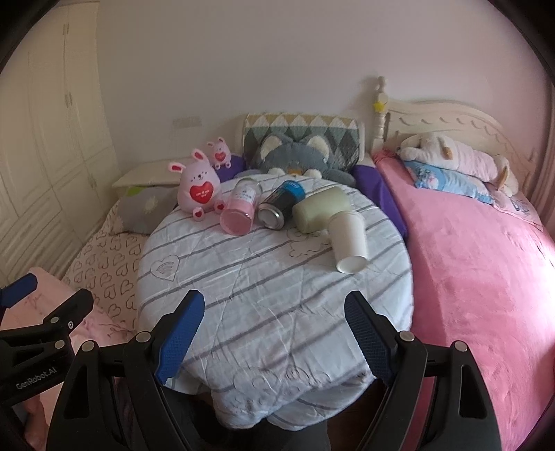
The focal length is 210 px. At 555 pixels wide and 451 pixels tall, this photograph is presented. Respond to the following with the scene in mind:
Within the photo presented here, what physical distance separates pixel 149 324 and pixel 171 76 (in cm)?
160.9

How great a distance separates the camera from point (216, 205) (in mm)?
485

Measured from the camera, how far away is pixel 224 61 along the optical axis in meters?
0.99

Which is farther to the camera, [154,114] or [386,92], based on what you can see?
[154,114]

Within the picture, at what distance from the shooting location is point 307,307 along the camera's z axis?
0.981 ft

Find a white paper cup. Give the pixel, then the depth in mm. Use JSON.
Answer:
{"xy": [349, 239], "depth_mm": 329}

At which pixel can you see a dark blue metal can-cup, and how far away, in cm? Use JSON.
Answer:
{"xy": [283, 203], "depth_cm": 42.1}

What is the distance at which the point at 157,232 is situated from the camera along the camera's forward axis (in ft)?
1.47

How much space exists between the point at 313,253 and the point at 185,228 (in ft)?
0.93

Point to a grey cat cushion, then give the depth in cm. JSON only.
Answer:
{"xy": [298, 156], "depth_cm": 100.5}

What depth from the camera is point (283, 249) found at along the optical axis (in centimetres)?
39.4

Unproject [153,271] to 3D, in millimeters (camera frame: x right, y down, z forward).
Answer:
(-227, 64, 358)

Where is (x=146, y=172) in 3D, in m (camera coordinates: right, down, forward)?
(-1.002, -0.518, 1.418)

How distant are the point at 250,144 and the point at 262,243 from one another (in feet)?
3.03

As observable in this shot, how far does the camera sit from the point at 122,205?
116.5cm

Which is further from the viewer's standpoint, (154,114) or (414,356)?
(154,114)

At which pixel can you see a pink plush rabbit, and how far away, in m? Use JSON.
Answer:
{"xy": [198, 187], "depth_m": 0.457}

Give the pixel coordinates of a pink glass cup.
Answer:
[239,208]

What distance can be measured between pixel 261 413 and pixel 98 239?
1479 mm

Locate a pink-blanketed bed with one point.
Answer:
[479, 264]

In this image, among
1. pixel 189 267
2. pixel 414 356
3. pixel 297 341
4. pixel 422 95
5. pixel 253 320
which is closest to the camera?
pixel 414 356

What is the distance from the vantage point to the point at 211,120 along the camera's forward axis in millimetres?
1288

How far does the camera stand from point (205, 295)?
0.32 m
